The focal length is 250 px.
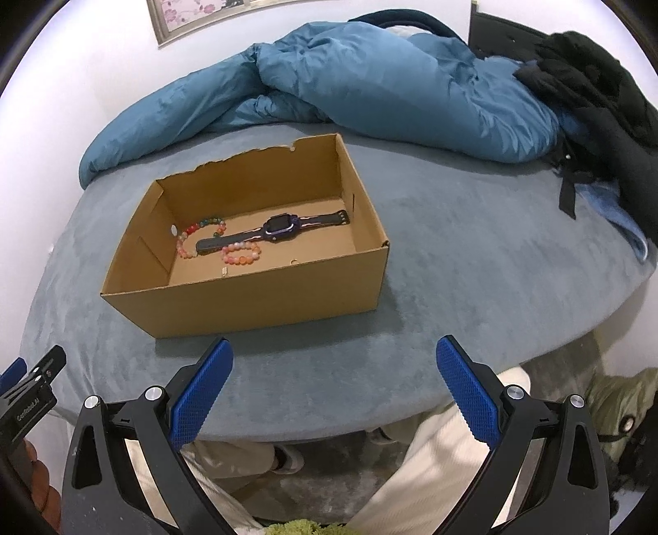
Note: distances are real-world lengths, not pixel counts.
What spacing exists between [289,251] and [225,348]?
25.2cm

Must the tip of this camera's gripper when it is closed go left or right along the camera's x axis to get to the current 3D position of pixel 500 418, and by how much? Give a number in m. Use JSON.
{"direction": "right", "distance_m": 0.048}

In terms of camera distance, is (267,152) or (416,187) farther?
(416,187)

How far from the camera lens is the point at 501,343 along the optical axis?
252 mm

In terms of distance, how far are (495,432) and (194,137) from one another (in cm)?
91.8

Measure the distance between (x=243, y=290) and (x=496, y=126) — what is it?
52.1 cm

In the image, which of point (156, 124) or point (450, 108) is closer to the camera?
point (450, 108)

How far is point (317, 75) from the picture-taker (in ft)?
1.290

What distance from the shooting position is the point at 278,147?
32.0cm

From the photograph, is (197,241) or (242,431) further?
(197,241)

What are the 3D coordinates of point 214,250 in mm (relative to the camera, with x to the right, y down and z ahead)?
(-183, -33, 350)

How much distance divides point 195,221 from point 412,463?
48.4cm

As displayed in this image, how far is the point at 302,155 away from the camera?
0.335 meters

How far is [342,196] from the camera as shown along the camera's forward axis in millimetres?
387

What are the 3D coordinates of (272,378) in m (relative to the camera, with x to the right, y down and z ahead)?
(-0.067, 0.114, 0.249)

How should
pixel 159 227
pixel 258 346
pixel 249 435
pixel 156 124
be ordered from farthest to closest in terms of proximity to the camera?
pixel 156 124, pixel 159 227, pixel 258 346, pixel 249 435

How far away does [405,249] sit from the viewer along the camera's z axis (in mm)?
336

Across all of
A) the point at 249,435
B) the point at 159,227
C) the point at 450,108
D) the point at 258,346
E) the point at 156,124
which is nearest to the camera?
the point at 249,435

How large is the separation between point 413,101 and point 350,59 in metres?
0.149

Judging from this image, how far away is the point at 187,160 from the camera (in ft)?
1.844

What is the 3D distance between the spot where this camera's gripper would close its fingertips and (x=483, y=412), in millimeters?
82

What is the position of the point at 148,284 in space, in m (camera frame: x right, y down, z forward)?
(-0.255, 0.017, 0.276)

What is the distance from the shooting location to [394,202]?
391 mm

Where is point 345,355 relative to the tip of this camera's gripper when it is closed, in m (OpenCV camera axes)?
(0.009, 0.052, 0.130)

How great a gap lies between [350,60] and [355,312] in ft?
1.484

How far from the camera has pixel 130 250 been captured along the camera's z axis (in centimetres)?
24.4

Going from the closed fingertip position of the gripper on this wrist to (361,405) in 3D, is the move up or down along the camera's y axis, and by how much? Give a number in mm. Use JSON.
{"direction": "down", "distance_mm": 97}
